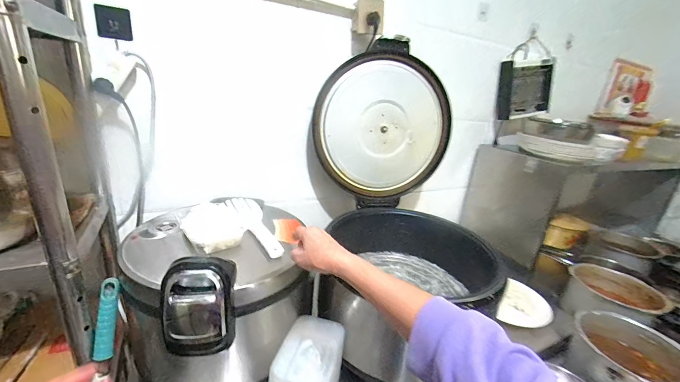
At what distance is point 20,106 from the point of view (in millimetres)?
380

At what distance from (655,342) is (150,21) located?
1.438 meters

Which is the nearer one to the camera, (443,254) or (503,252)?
(443,254)

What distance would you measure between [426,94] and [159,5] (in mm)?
741

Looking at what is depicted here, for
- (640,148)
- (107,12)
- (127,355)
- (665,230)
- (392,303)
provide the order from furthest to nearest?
(665,230) > (640,148) > (107,12) > (127,355) > (392,303)

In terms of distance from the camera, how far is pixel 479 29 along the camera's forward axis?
3.905 ft

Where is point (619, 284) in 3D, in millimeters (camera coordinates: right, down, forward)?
(876, 293, 940)

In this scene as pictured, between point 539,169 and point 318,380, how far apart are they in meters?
1.058

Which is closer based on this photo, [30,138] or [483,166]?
[30,138]

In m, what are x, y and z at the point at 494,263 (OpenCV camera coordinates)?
(0.433, 0.202, 0.842)

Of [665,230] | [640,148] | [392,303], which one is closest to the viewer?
[392,303]

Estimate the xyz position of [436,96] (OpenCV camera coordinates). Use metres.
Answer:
(0.298, -0.292, 0.928)

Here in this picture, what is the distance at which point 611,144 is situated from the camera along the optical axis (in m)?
1.079

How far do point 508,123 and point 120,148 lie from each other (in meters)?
1.317

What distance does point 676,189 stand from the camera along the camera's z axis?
126.4cm

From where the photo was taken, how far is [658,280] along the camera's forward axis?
3.472 feet

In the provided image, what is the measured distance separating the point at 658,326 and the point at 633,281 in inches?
6.55

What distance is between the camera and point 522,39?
110.8 centimetres

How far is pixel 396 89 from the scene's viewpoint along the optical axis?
94.7 centimetres

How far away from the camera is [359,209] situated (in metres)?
1.021

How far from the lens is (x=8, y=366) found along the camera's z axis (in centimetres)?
57.1

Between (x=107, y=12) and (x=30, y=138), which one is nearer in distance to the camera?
(x=30, y=138)

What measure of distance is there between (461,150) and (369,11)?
777 mm
